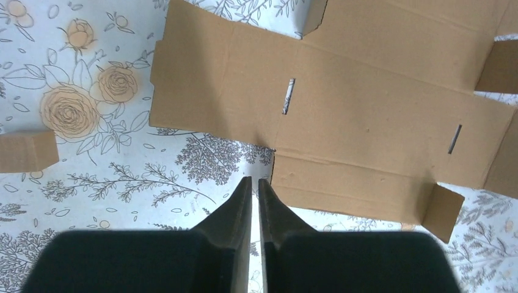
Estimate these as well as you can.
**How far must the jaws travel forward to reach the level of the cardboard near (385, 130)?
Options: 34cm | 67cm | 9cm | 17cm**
9cm

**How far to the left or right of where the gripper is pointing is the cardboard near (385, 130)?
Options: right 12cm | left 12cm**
right 12cm

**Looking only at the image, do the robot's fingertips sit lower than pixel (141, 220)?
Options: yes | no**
no

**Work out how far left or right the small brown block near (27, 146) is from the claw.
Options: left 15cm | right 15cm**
left 15cm

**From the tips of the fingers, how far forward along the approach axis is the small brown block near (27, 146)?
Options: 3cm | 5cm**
3cm

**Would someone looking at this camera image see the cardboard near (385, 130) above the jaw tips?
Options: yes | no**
yes

